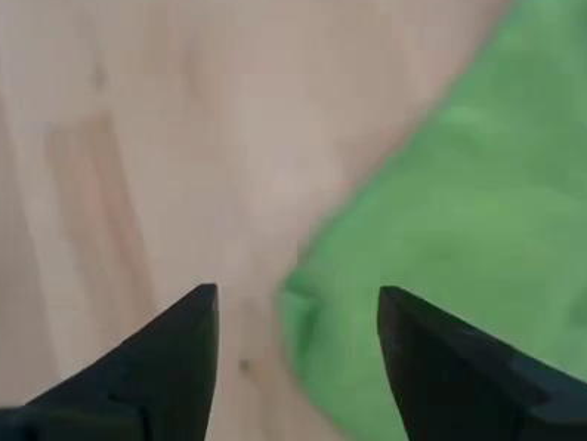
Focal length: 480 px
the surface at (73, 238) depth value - 20.6 centimetres
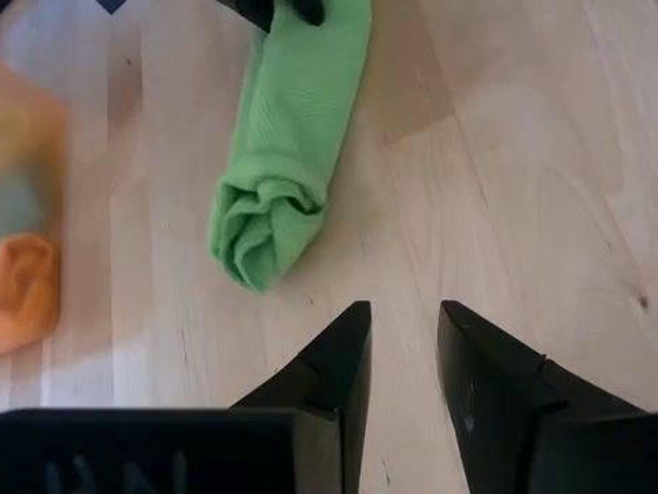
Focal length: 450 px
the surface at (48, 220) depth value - 40.5 centimetres
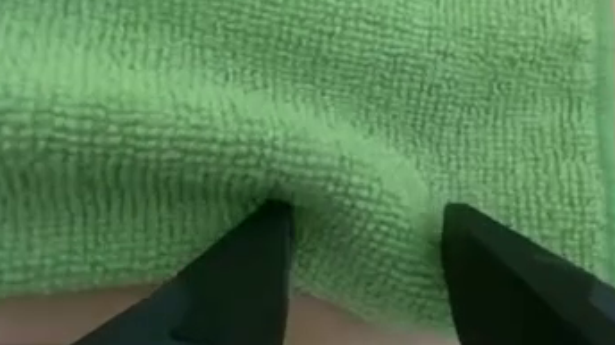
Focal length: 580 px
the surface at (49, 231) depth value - 9.9 centimetres
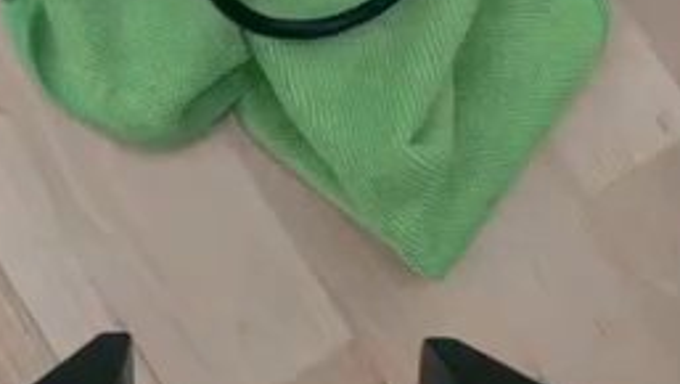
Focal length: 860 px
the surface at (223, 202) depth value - 30.7 centimetres
